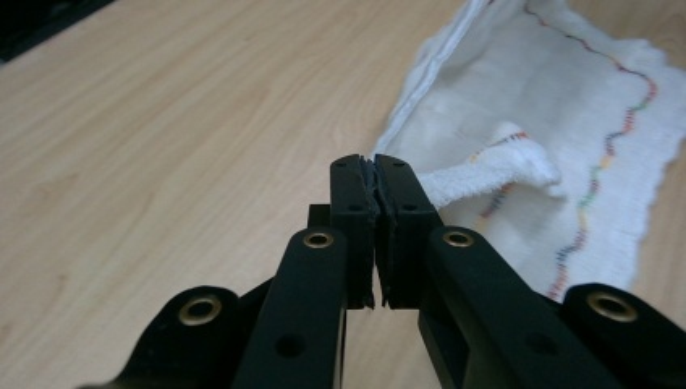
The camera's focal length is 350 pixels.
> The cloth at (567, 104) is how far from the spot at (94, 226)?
32cm
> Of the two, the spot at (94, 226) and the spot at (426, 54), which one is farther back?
the spot at (426, 54)
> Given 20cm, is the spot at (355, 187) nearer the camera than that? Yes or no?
yes
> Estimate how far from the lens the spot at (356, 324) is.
17cm
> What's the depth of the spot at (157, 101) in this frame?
28cm
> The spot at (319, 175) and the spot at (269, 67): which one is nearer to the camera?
the spot at (319, 175)
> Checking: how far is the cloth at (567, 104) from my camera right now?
24cm
